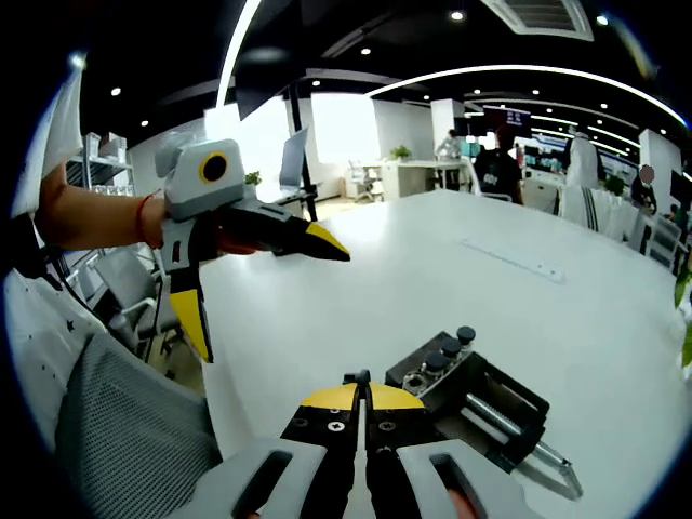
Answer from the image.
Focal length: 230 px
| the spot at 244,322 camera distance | 0.347 meters |
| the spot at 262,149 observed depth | 3.567 meters |
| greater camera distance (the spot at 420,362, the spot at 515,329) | The spot at 515,329 |
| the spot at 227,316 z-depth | 0.369 meters |
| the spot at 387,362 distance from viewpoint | 0.257 meters |
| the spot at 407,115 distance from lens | 5.000 meters |
